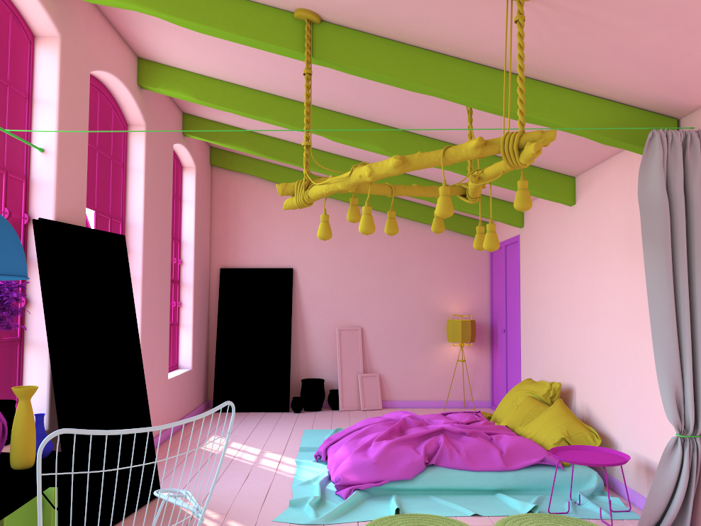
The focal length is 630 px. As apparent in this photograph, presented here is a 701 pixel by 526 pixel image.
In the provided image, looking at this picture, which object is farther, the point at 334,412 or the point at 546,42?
the point at 334,412

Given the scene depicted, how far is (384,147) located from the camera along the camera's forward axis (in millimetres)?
6439

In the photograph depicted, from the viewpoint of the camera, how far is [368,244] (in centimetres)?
1008

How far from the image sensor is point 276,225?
33.1 ft

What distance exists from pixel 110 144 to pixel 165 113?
1317 mm

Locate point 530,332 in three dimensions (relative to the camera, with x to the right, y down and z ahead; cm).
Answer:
(228, 88, 791)

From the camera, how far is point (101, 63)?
216 inches

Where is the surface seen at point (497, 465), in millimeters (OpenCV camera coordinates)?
(1268, 1748, 5396)

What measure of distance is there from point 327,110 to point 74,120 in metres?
2.49

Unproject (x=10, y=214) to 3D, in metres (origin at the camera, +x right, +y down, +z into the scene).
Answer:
(-2.32, -0.33, 4.31)

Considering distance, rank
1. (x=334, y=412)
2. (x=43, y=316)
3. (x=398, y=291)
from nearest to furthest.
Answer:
(x=43, y=316)
(x=334, y=412)
(x=398, y=291)

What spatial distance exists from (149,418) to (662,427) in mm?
4073

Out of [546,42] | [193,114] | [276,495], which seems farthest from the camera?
[193,114]

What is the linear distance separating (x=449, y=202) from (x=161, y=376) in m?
5.06

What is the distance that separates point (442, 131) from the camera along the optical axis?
616 cm

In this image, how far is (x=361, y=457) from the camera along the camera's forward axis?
5.44m

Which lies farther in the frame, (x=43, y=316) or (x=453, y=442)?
(x=453, y=442)

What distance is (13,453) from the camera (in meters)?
2.96

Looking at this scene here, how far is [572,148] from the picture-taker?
18.5 feet

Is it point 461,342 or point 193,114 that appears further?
point 461,342

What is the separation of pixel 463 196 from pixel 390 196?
645 mm

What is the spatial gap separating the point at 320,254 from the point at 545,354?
13.3ft

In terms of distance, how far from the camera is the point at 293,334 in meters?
9.96
